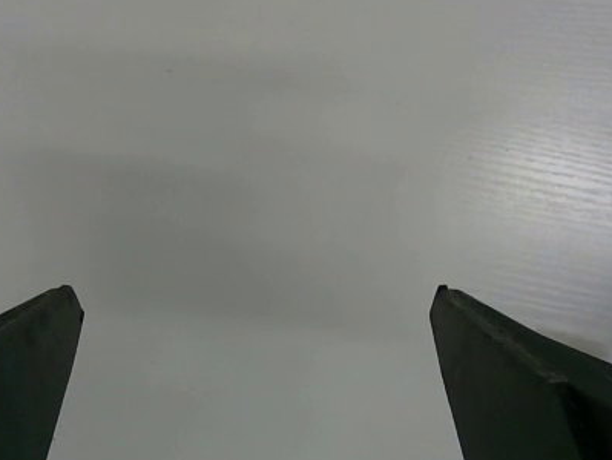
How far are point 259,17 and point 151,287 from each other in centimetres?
15.6

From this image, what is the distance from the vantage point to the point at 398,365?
0.312 m

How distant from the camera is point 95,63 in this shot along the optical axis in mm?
320

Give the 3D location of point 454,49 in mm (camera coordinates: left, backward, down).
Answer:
(-71, -288, -86)

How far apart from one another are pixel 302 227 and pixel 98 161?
0.119 meters

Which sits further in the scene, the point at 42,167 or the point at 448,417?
the point at 42,167

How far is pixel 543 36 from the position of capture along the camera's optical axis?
0.281 meters

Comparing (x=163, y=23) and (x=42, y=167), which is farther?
(x=42, y=167)

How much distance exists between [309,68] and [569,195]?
0.139 m

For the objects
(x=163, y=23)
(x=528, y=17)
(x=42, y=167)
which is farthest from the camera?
(x=42, y=167)

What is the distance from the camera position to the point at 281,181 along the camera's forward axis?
311 mm

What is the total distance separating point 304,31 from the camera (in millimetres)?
299

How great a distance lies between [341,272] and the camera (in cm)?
31.1

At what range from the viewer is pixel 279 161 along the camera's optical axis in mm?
309

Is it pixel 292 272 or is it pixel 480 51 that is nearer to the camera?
pixel 480 51

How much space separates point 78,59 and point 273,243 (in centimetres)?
14.7

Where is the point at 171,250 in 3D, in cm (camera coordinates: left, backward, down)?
(7.4, -32.6, 1.1)

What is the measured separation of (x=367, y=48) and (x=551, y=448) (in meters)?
0.241

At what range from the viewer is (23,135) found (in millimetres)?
333

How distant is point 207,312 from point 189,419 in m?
0.064

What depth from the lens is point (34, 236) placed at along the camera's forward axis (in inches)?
13.35

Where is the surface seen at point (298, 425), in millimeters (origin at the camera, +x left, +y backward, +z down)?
(4, -326, 106)

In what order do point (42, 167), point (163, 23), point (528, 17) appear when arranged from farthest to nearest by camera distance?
1. point (42, 167)
2. point (163, 23)
3. point (528, 17)
